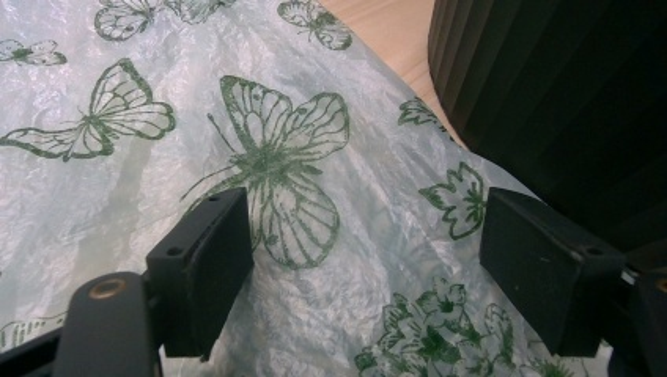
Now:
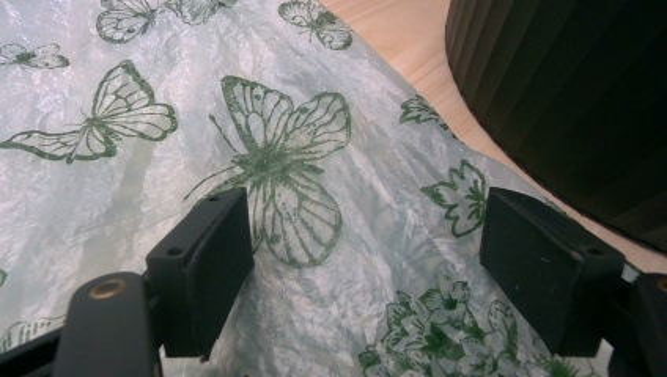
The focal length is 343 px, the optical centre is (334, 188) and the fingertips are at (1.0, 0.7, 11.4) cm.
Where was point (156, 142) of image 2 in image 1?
[154, 140]
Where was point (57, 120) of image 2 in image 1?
[54, 117]
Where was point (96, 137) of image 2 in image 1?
[93, 135]
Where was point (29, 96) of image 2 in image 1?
[25, 93]
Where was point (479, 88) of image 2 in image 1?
[460, 100]
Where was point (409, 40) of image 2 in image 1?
[392, 49]
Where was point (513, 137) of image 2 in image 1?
[493, 150]
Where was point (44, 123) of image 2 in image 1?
[41, 120]
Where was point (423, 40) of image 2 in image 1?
[406, 49]
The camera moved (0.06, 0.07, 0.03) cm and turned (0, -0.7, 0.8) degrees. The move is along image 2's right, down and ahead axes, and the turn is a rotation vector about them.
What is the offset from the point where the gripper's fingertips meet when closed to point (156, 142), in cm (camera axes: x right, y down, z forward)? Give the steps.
In image 1: (154, 140)
Lens distortion: small
Without the rotation = (154, 140) rotated by (0, 0.7, -0.8) degrees = (159, 143)
Parallax in x = 159 − 156 = 3 px, too small to triangulate
Depth by eye ≈ 12.7 cm
Right of the camera = (x − centre x) × depth ÷ focal length = (156 − 334) × 12.7 ÷ 343 = -6.6 cm
Down from the camera = (y − centre y) × depth ÷ focal length = (142 − 188) × 12.7 ÷ 343 = -1.7 cm
Offset = (right, down, depth) − fingertips = (-6.6, -1.7, 12.7) − (1.0, 0.7, 11.4) = (-7.6, -2.4, 1.3) cm
If I closed now, would that point be between the fingertips? no
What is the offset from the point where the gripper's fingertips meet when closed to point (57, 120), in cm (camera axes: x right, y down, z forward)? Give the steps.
In image 1: (54, 117)
Lens distortion: small
Without the rotation = (54, 117) rotated by (0, 0.7, -0.8) degrees = (60, 122)
Parallax in x = 60 − 57 = 3 px, too small to triangulate
Depth by eye ≈ 13.2 cm
Right of the camera ≈ -10.8 cm
Down from the camera ≈ -2.7 cm
Offset = (right, down, depth) − fingertips = (-10.8, -2.7, 13.2) − (1.0, 0.7, 11.4) = (-11.8, -3.4, 1.8) cm
If I closed now, would that point be between the fingertips? no
